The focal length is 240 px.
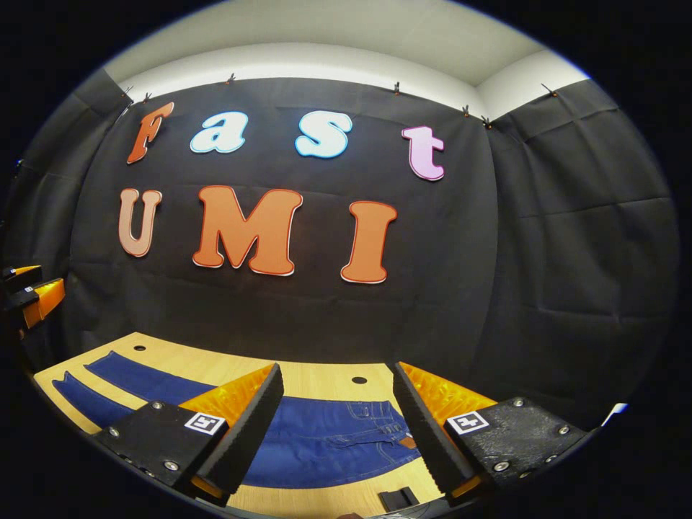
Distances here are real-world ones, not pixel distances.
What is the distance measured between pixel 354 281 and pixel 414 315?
28.9 cm

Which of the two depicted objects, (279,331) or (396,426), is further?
(279,331)

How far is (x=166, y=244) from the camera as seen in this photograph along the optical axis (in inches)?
24.36

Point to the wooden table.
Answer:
(318, 497)

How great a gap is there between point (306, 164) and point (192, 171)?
0.406 m

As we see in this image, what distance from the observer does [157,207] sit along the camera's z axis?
59.1cm

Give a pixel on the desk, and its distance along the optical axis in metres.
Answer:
(318, 375), 0.701 metres

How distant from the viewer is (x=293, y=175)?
0.691m

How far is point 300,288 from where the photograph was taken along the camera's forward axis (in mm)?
736

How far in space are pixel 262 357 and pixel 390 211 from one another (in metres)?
0.754

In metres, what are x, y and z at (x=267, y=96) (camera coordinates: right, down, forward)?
(-0.292, -0.723, 0.638)

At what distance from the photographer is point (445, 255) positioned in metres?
0.825

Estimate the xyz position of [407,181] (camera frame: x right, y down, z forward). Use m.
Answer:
(0.225, -0.321, 0.772)

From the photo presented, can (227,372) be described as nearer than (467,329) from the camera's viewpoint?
Yes

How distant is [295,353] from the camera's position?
2.510 ft

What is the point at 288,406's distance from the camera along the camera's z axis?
47.0 cm

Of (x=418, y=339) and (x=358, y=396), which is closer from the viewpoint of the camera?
(x=358, y=396)

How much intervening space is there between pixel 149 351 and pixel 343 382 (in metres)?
0.744

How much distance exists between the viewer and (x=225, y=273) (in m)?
0.680
